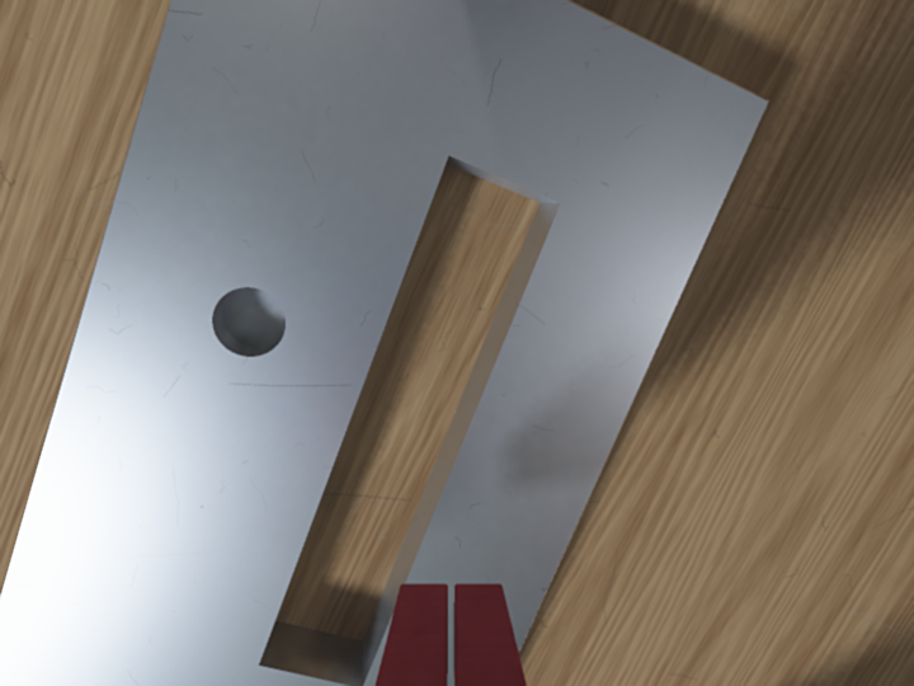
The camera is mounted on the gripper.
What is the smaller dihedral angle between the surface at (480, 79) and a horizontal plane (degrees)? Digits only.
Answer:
0
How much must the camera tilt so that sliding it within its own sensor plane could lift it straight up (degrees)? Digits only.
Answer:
75
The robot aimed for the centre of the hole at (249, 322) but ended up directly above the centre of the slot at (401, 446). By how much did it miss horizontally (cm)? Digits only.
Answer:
4
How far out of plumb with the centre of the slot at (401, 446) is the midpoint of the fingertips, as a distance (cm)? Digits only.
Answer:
2
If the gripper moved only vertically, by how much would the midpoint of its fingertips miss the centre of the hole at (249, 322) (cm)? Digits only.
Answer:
6
